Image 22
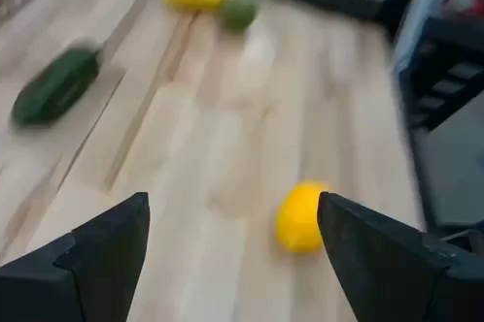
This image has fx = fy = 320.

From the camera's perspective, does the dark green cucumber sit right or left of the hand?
Left
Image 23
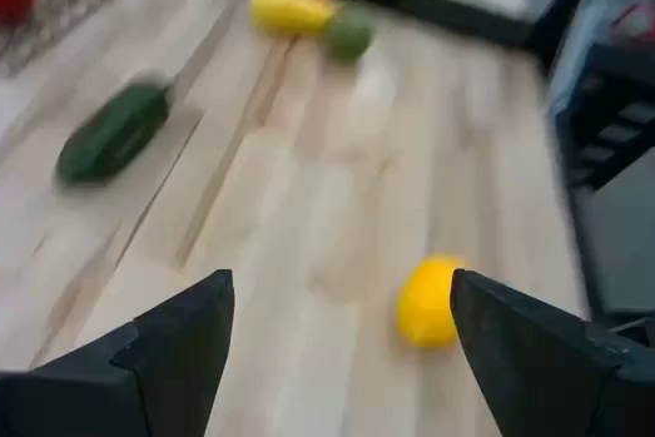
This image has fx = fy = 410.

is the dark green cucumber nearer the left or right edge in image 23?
Left
